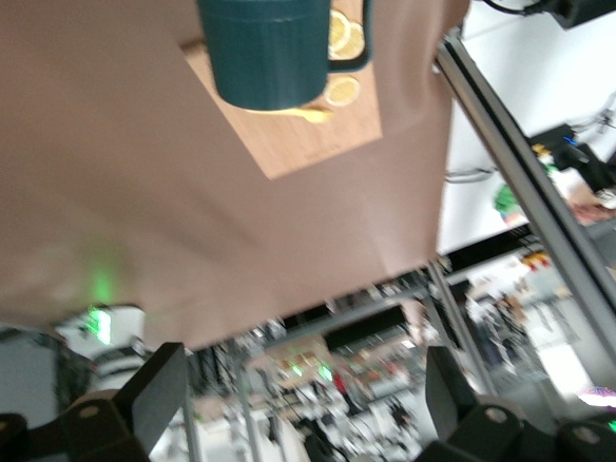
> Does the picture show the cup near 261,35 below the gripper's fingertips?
no
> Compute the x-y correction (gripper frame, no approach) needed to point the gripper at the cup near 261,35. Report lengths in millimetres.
left 27 millimetres and up 150 millimetres
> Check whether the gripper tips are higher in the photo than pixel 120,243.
no
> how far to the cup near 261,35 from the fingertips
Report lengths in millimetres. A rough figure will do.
about 163 millimetres
